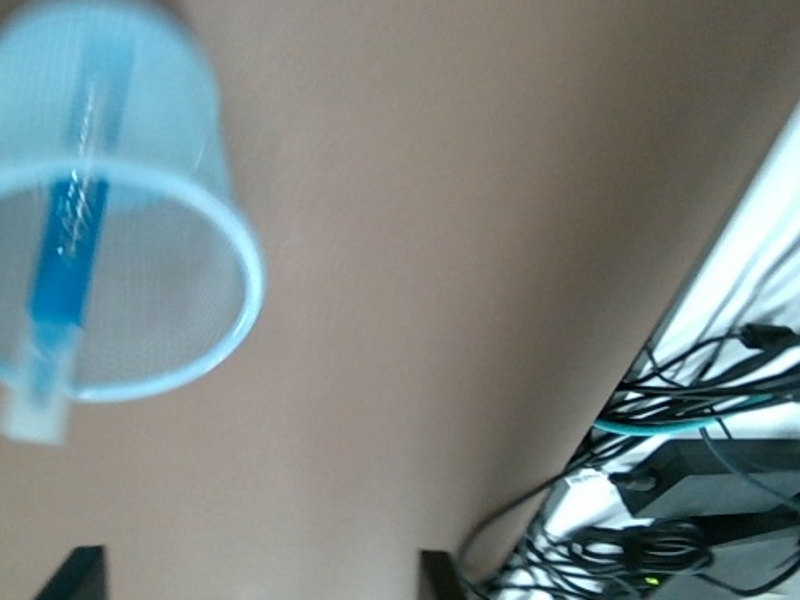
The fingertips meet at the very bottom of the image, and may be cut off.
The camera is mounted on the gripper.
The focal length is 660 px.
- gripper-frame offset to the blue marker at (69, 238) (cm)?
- Go 5.8 centimeters left, 8.4 centimeters up and 3.3 centimeters forward.
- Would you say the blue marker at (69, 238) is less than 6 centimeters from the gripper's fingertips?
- no
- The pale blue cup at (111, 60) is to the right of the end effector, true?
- no
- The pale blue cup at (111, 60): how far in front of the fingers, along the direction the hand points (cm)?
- 3.3 centimeters from the fingertips.
